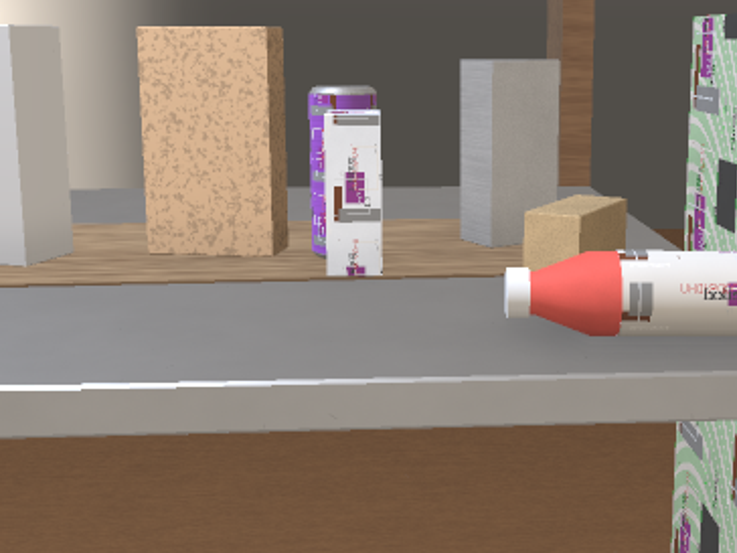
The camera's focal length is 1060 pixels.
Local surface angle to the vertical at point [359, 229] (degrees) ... 0 deg
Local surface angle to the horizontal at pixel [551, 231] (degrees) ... 90 deg
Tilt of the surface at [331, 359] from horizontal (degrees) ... 0 deg
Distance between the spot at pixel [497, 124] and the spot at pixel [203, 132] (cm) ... 23.4 cm
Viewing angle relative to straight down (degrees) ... 77 deg
